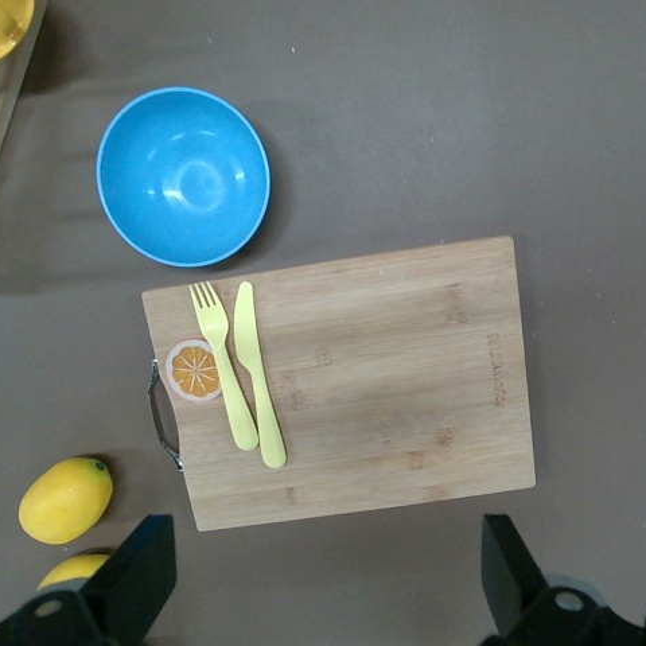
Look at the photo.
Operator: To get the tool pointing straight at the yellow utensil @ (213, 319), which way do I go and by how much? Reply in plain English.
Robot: To aim the arm at the yellow utensil @ (213, 319), jog it 12.1 centimeters left and 4.4 centimeters up.
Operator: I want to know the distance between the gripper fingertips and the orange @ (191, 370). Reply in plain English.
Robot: The Euclidean distance from the gripper fingertips to the orange @ (191, 370) is 33.7 centimeters.
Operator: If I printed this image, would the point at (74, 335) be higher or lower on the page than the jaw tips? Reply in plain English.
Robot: The point at (74, 335) is higher in the image.
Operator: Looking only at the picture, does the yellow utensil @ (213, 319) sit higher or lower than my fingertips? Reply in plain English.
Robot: The yellow utensil @ (213, 319) is higher in the picture.
